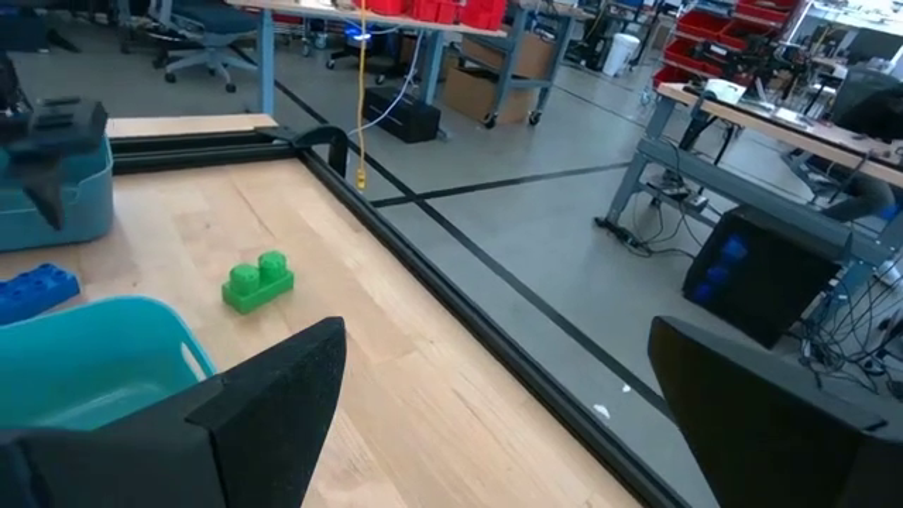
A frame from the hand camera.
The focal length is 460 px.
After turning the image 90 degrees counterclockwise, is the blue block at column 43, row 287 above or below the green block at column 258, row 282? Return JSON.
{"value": "below"}

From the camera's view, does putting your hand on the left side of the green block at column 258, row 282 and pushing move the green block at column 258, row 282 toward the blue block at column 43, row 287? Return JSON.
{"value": "no"}

